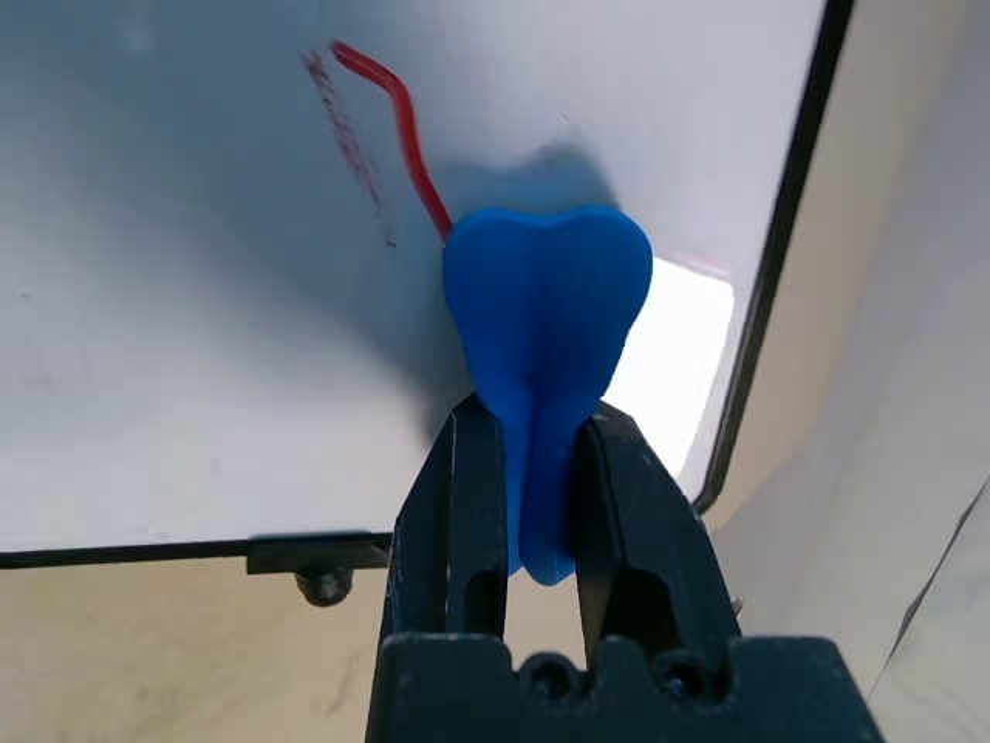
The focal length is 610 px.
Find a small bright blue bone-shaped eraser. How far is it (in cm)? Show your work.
Location: (545, 290)
Endpoints: (548, 215), (548, 584)
Span in the image = 584 - 215 = 369 px
Real span ≈ 6.7 cm
Depth = focal length · real span / span in the image = 610 · 6.7 / 369 = 11.1 cm
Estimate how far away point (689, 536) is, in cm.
8.6
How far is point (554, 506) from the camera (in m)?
0.113
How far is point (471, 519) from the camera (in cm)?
8.4
